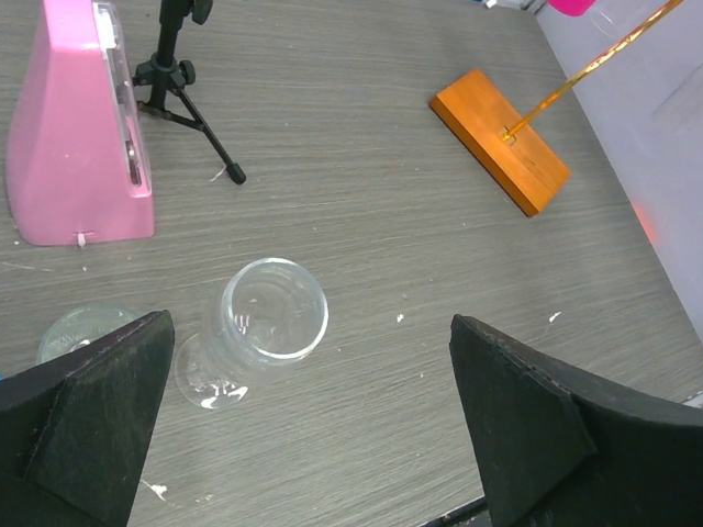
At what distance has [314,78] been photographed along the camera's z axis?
0.591 metres

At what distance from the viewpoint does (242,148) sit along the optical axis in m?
0.503

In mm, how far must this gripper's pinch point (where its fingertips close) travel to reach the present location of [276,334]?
134

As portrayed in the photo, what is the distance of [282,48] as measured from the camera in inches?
23.09

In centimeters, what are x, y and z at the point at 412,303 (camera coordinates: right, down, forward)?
(6.6, 4.4, 52.6)

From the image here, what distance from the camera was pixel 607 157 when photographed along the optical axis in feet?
2.731

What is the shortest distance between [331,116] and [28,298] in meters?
0.381

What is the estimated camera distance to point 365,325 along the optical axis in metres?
0.488

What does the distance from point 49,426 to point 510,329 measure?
1.826 feet

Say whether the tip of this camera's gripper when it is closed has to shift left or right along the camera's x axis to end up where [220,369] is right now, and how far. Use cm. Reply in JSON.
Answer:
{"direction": "left", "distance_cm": 6.5}

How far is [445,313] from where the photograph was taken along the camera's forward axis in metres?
0.542

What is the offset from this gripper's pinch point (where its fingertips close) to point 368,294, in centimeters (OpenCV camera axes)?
(3.1, 1.4, 35.6)

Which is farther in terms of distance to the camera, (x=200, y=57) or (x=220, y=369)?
(x=200, y=57)

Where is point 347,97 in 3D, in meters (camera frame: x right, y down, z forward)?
(-0.006, -0.212, 0.605)

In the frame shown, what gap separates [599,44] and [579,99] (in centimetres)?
9.9

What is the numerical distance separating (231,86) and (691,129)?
0.699 meters

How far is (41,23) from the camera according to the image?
0.248 m

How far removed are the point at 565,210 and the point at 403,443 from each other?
1.465ft

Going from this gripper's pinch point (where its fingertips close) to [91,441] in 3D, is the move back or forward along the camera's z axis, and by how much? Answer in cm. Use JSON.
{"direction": "back", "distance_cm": 5.6}

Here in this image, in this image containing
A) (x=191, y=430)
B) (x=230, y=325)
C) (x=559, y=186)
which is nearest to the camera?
(x=230, y=325)

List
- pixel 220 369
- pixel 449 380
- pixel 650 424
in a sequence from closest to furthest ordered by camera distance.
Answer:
pixel 650 424 → pixel 220 369 → pixel 449 380

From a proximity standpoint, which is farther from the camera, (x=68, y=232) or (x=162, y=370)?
(x=68, y=232)

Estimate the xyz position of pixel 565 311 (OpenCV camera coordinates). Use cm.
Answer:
(27.6, 6.2, 63.4)

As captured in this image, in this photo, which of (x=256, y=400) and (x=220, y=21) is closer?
(x=256, y=400)

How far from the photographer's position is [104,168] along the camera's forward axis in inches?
12.75

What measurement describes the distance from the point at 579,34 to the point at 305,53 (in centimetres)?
56.9

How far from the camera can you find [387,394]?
1.541 ft
